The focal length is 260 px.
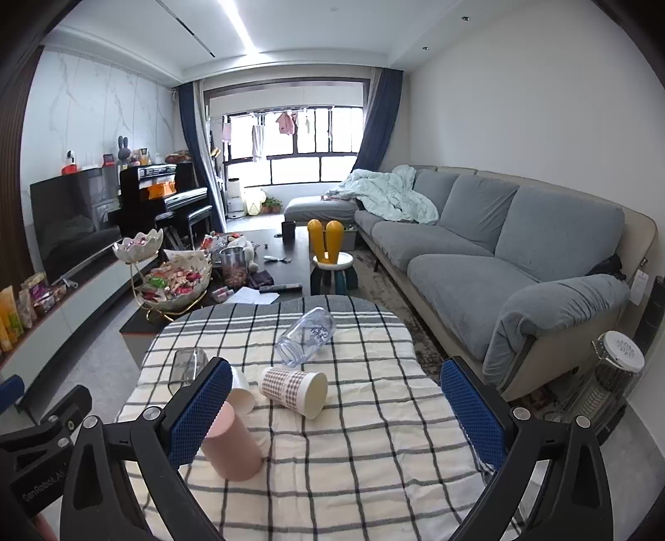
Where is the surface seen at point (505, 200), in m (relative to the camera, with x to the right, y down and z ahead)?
(1.057, -0.536, 1.282)

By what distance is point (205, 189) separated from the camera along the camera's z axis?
9.476 ft

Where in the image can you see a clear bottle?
(308, 335)

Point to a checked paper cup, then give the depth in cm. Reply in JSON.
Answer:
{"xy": [295, 389], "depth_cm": 33.1}

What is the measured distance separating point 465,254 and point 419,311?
0.47 m

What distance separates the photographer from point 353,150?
436.8 centimetres

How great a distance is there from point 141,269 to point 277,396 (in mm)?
2158

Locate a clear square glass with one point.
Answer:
[187,366]

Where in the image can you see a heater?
[611,383]

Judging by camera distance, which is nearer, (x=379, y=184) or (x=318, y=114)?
(x=379, y=184)

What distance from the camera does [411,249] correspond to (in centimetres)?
133.3

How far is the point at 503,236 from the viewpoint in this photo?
125.0 centimetres

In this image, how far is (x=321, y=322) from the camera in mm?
469

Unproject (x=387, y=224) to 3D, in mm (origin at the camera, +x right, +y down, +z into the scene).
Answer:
(359, -434, 1745)

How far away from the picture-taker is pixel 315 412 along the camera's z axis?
1.143 feet

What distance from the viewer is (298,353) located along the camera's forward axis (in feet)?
1.40

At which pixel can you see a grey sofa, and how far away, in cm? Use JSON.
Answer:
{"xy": [499, 258], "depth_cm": 124.3}

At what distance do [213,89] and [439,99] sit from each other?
294.0 centimetres

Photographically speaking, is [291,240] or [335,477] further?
[291,240]

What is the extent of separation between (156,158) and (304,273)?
2.73m

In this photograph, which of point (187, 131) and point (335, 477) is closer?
point (335, 477)

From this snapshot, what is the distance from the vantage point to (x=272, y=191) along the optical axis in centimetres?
451.6
